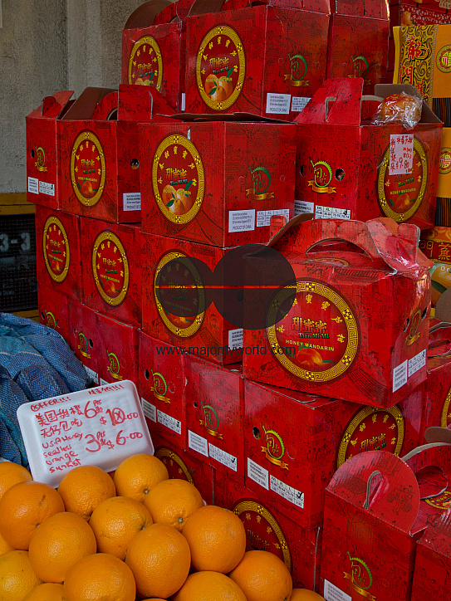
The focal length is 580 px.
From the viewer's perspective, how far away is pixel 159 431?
172 centimetres

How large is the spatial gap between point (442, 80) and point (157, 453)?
146 centimetres

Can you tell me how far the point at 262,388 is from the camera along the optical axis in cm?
130

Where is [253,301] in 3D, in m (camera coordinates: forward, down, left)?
(1.31, 0.00, -0.06)

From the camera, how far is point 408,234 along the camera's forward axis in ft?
4.01

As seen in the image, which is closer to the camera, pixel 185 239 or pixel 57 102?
pixel 185 239

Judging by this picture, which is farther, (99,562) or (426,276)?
(426,276)

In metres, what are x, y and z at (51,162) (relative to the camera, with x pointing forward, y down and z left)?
(2.10, -0.50, 0.63)

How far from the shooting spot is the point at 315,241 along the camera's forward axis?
1.25 metres

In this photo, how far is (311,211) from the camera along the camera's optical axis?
1.54 m

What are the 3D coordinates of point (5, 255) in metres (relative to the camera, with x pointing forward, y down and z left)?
(2.68, -0.21, 1.02)

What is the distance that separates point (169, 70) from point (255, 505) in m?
1.38

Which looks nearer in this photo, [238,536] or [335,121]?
[238,536]

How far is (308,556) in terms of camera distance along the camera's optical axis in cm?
128

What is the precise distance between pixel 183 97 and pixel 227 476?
3.93 feet

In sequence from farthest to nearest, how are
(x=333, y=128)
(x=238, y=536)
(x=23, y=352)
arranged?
(x=23, y=352), (x=333, y=128), (x=238, y=536)

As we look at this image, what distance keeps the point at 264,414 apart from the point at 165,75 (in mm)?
1224

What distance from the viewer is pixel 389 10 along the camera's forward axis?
6.34ft

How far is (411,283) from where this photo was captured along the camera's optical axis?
44.4 inches

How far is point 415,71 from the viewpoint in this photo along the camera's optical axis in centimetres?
185

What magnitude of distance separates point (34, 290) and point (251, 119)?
1.74 m

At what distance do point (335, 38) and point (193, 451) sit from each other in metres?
1.23

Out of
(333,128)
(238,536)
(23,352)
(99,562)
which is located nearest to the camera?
(99,562)
